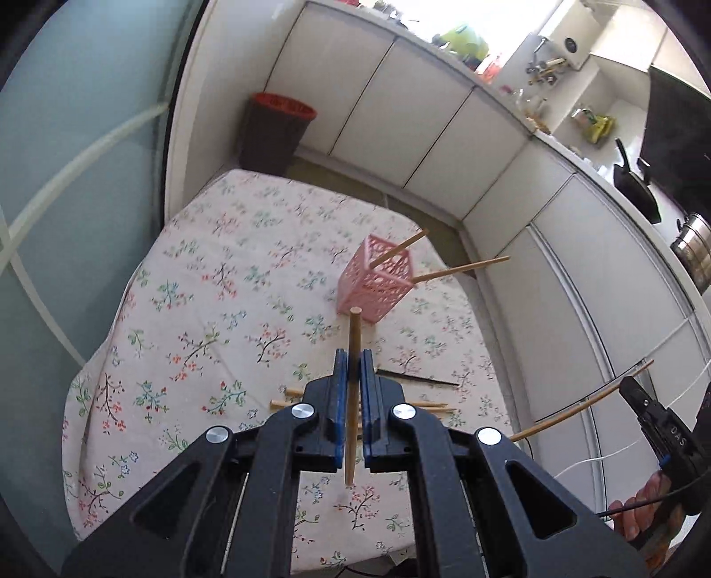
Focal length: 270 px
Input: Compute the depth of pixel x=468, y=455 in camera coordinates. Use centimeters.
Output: Looks like 6.3 centimeters.
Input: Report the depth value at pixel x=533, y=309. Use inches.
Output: Somewhere near 34.3 inches.
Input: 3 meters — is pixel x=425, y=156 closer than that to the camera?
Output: yes
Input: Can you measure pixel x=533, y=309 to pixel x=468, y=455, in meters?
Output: Roughly 1.028 meters.
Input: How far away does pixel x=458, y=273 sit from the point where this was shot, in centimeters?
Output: Looks like 121.2 centimeters.
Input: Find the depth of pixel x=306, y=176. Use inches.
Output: 43.7 inches, roughly.
